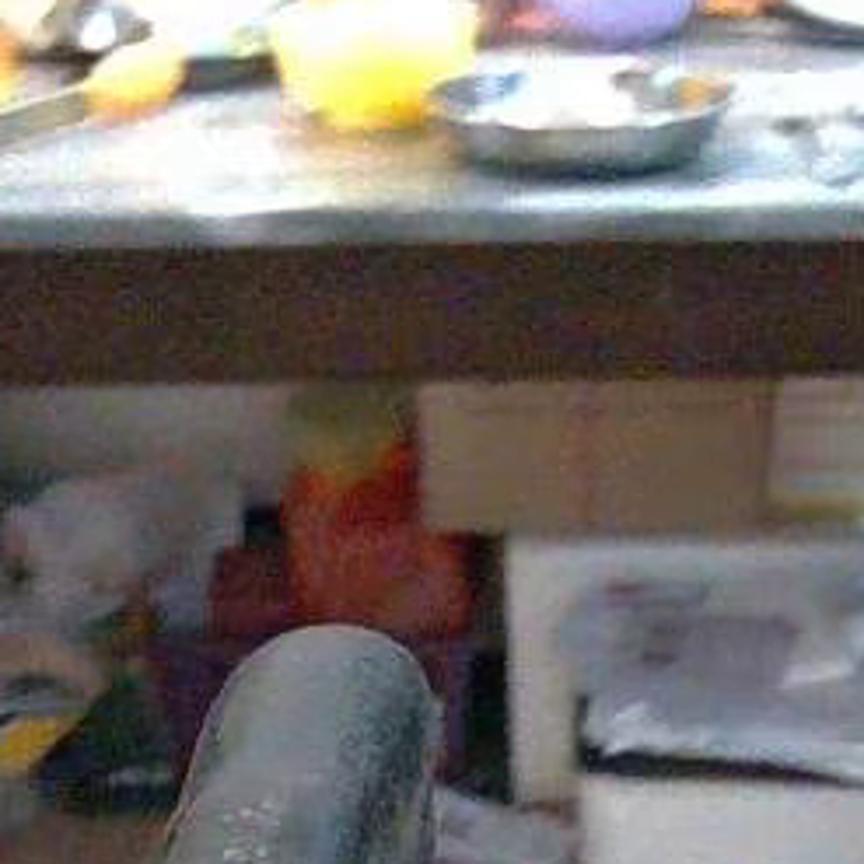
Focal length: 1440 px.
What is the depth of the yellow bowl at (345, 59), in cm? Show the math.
Actual span ≈ 9.6 cm
Endpoints: (278, 59), (470, 59)
Span in pixels = 470 - 278 = 192 px
Depth = focal length * actual span / span in pixels = 1440 * 9.6 / 192 = 72.0 cm
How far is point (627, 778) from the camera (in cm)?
103.2
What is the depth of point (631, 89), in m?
0.715
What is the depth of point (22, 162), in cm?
68.3
